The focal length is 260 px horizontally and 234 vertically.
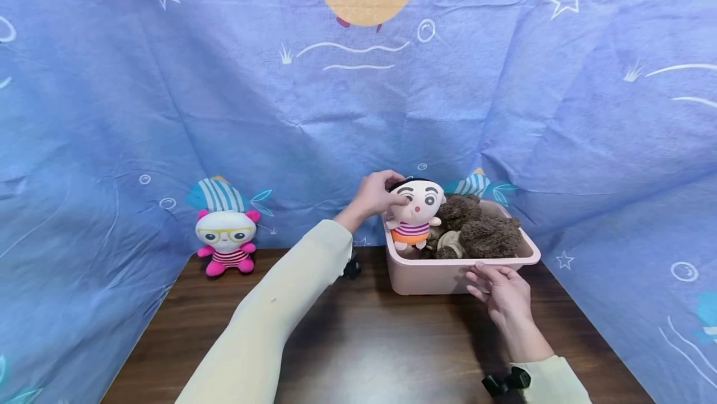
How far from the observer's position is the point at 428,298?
0.634 meters

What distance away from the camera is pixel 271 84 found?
43.5 cm

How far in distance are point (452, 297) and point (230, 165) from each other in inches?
24.29

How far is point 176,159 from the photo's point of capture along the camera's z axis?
553mm

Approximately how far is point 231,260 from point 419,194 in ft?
1.665

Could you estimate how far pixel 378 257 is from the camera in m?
0.769

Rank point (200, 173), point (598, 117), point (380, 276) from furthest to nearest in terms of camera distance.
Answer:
point (380, 276) → point (200, 173) → point (598, 117)

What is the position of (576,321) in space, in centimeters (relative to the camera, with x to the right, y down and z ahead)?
(50.7, 30.7, 60.4)

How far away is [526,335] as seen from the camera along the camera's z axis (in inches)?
15.97

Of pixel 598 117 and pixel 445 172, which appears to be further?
pixel 445 172

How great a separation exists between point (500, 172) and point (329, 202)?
421 mm

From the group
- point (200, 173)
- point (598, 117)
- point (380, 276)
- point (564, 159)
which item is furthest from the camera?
point (380, 276)

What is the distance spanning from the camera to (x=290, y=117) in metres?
0.477

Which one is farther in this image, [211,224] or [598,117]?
[211,224]

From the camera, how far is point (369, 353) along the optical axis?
1.742 ft

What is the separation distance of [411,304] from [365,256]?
20.3 centimetres

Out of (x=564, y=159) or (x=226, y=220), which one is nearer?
(x=564, y=159)

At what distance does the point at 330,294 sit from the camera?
63.5cm

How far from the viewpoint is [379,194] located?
1.549ft

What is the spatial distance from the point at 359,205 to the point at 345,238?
76 millimetres

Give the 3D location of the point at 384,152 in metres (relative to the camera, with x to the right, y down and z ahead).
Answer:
(0.057, -0.125, 0.581)

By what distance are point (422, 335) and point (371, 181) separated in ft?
1.268

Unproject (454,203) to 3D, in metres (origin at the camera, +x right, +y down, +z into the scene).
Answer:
(0.226, 0.003, 0.615)
